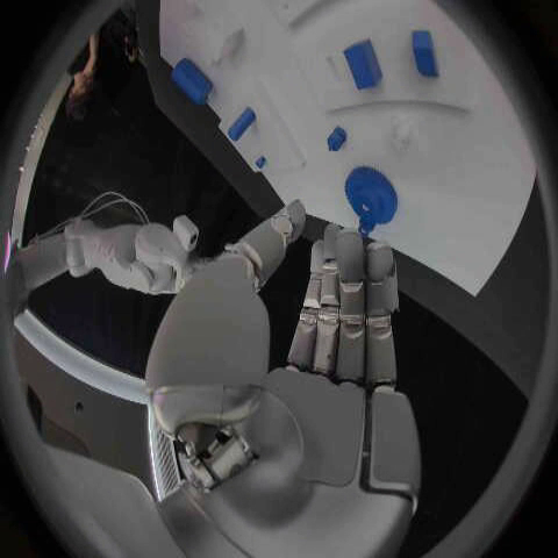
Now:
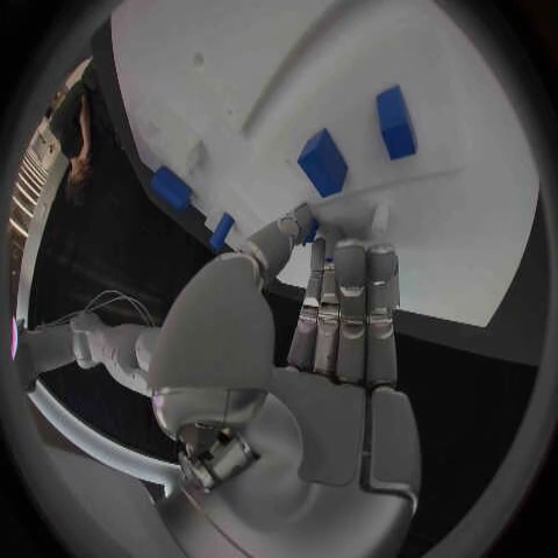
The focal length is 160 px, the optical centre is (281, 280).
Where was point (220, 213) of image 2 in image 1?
[242, 107]
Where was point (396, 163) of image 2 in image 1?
[423, 81]
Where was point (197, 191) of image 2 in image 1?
[218, 87]
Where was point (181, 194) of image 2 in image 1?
[201, 88]
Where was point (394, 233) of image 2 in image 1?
[411, 156]
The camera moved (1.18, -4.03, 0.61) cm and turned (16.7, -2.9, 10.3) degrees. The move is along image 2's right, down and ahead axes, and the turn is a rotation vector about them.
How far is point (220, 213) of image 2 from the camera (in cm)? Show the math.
Match in image 1: (242, 107)
Lens distortion: too large to triangulate
Depth by eye: about 19.2 cm
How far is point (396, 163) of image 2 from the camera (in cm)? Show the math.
Match in image 1: (423, 81)
Lens distortion: too large to triangulate
Depth by eye: about 5.2 cm
